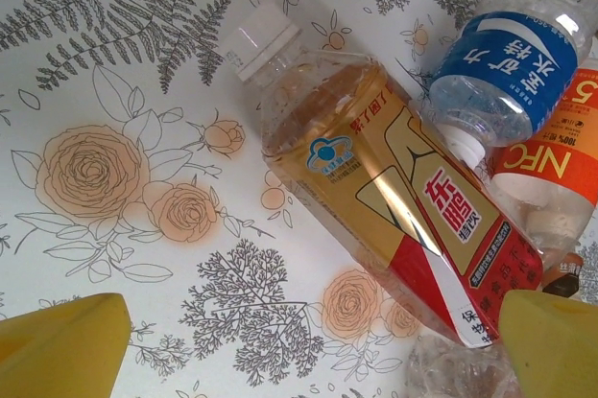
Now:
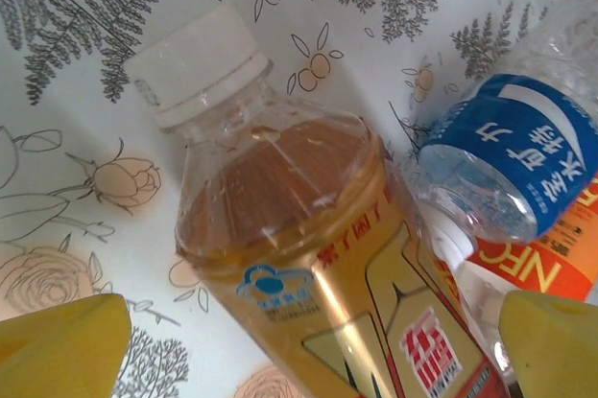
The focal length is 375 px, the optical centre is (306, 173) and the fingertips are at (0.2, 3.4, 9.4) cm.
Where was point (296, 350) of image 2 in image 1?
[353, 204]
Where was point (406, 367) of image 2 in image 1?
[433, 210]
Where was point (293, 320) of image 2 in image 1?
[346, 178]
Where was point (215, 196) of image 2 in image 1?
[283, 110]
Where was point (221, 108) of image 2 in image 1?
[275, 60]
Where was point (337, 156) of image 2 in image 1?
[351, 72]
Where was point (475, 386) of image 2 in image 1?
[499, 236]
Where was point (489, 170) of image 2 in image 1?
[479, 83]
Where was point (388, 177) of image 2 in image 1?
[388, 81]
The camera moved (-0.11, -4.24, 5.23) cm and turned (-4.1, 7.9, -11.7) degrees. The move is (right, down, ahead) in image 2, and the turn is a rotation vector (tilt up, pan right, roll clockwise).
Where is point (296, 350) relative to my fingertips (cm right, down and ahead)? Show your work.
Match in image 1: (353, 204)
Lens distortion: small
Corrected for the turn = (353, 204) rotated by (4.1, -7.9, 11.7) degrees = (297, 181)
Disparity in y = 181 - 350 = -169 px
Pixels from centre = 181 - 173 = 8 px
Depth = (focal length · move down - pixels from centre · move ahead) / disparity = (375 · (-4.24) - 8 · 5.23) / (-169) = (-1590 - 41.84) / (-169) = -1631.84 / (-169) = 9.7 cm
Right of the camera = (x - centre x) · depth / focal length = (296 - 306) · 9.7 / 375 = -0.3 cm
Down from the camera = (y - centre y) · depth / focal length = (350 - 173) · 9.7 / 375 = 4.6 cm
Offset = (right, down, depth) - fingertips = (-0.3, 4.6, 9.7) - (0.2, 3.4, 9.4) = (-0.5, 1.2, 0.3) cm
Between the fingers? maybe
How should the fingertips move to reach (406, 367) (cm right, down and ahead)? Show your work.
Match in image 1: (433, 210)
Lens distortion: small
Corrected for the turn = (433, 210) rotated by (4.1, -7.9, 11.7) degrees = (370, 201)
Disparity in y = 201 - 367 = -166 px
Pixels from centre = 201 - 173 = 28 px
Depth = (focal length · move down - pixels from centre · move ahead) / disparity = (375 · (-4.24) - 28 · 5.23) / (-166) = (-1590 - 146.44) / (-166) = -1736.44 / (-166) = 10.5 cm
Right of the camera = (x - centre x) · depth / focal length = (406 - 306) · 10.5 / 375 = 2.8 cm
Down from the camera = (y - centre y) · depth / focal length = (367 - 173) · 10.5 / 375 = 5.4 cm
Offset = (right, down, depth) - fingertips = (2.8, 5.4, 10.5) - (0.2, 3.4, 9.4) = (2.6, 2.0, 1.1) cm
Between the fingers? no
